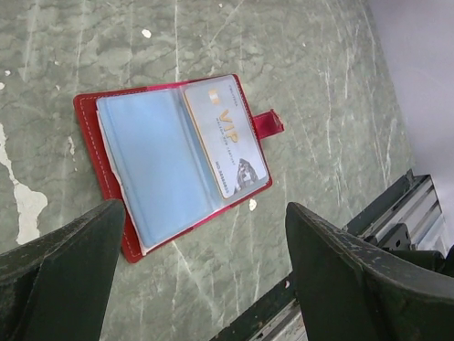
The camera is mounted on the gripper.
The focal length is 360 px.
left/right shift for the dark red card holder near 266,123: 48 millimetres right
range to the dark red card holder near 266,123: 314 millimetres
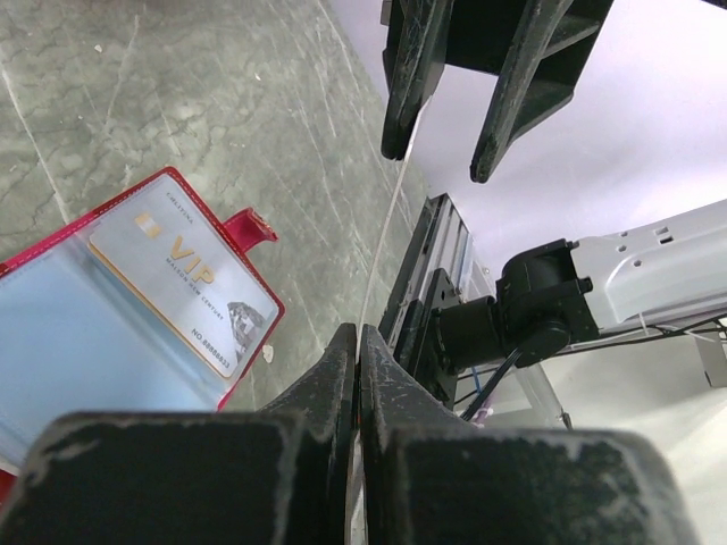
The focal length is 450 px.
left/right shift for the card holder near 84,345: 103 millimetres left
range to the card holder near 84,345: 162 millimetres
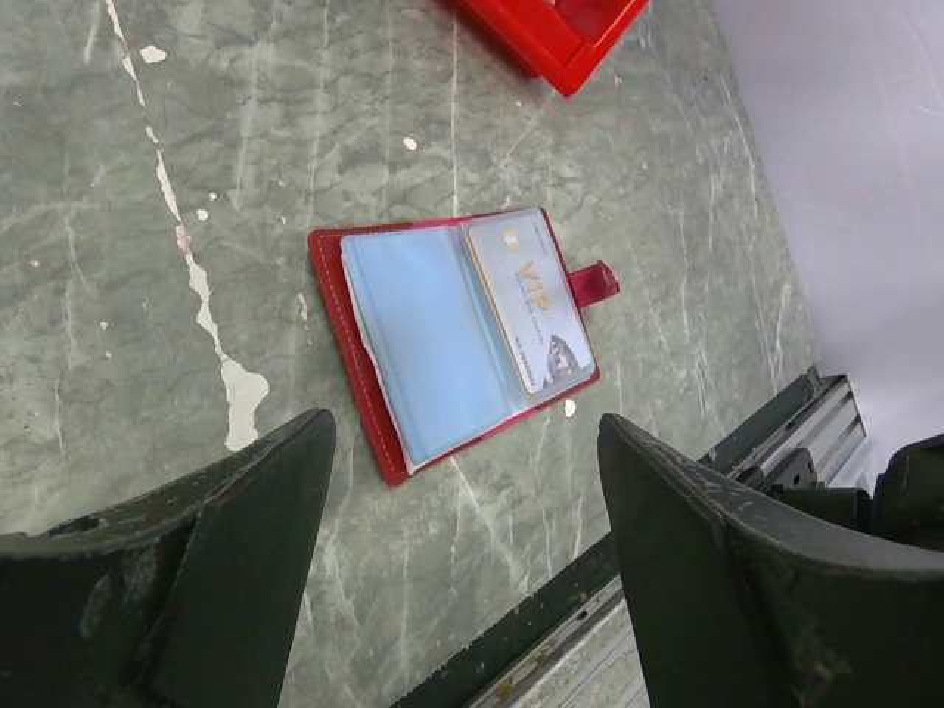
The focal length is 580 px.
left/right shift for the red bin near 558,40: 42 millimetres right
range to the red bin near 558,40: 303 millimetres
